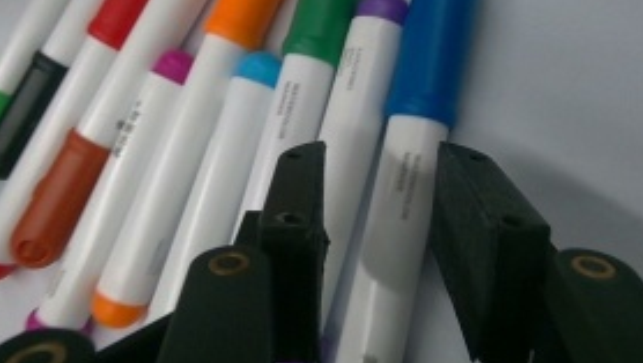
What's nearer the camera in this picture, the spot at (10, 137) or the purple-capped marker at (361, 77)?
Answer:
The purple-capped marker at (361, 77) is the nearer one.
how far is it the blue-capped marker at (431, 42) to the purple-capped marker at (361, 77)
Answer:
2.1 cm
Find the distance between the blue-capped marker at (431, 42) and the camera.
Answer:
Depth: 12.4 cm.
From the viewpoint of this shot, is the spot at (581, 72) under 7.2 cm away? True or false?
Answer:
False
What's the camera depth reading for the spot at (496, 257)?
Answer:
It's about 7.2 cm away.
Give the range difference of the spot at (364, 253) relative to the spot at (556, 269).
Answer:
5.7 cm, approximately.
